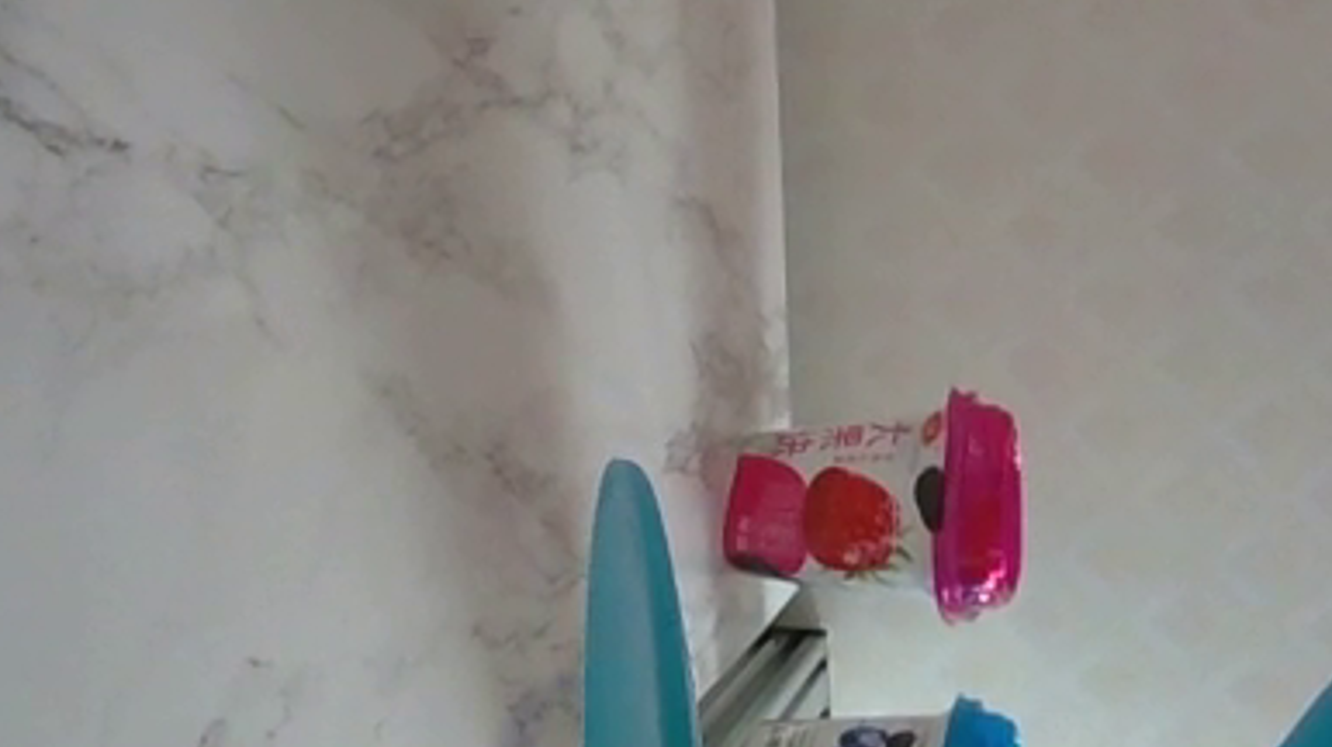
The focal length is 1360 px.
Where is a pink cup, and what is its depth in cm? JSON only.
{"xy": [897, 503], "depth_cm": 53.6}
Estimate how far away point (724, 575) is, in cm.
57.4
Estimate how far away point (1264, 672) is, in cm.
67.6
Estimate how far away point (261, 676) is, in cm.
27.5
